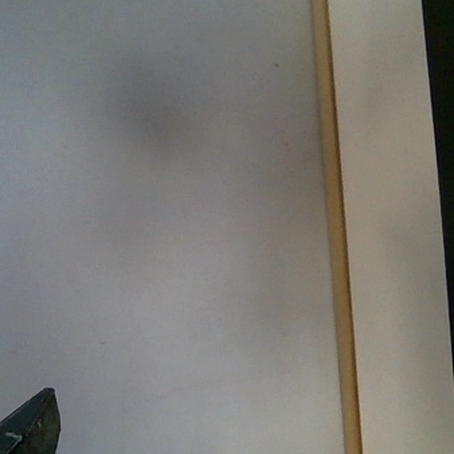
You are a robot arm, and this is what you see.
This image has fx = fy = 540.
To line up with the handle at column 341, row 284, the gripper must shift right.
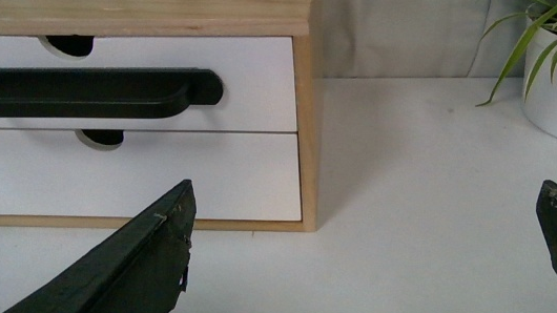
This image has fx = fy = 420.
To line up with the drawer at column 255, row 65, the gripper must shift left.
